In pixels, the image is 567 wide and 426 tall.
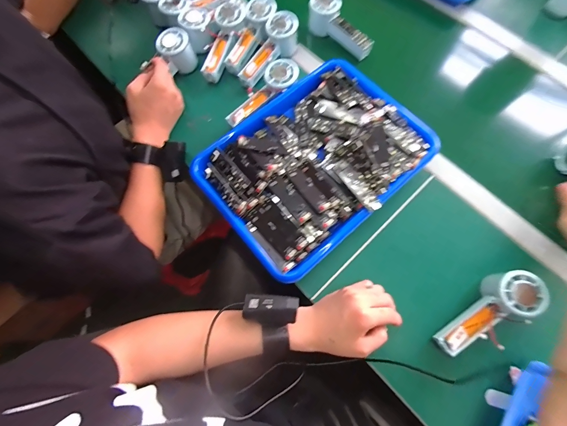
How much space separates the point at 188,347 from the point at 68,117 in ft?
1.02

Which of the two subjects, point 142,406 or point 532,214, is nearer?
point 142,406

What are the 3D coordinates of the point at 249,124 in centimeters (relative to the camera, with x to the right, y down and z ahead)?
(-5.5, -14.8, 46.2)

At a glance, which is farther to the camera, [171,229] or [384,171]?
[171,229]

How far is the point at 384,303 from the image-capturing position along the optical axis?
36.8 centimetres

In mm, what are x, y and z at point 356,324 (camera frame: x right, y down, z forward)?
(94, 139, 349)

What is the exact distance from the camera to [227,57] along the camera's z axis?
54.0cm

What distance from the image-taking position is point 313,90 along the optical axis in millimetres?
485

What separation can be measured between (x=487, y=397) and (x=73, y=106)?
65.5 cm

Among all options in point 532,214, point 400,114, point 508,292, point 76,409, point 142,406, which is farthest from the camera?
point 532,214

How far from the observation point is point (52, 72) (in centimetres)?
36.1

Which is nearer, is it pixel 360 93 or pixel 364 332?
pixel 364 332

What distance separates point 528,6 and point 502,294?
2.274 ft

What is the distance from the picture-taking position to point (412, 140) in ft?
1.35

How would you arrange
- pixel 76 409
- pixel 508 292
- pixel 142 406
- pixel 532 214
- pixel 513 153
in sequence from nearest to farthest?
1. pixel 76 409
2. pixel 142 406
3. pixel 508 292
4. pixel 532 214
5. pixel 513 153

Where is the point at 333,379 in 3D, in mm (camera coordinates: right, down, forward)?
(81, 260, 440)

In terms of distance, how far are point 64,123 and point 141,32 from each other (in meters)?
0.44

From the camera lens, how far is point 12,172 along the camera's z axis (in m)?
0.23

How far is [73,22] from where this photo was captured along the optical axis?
0.64 meters

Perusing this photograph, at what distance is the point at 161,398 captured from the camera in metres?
0.34

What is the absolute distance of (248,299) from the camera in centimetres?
36.5

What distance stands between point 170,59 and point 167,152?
196mm

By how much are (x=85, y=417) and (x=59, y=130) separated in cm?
27.6
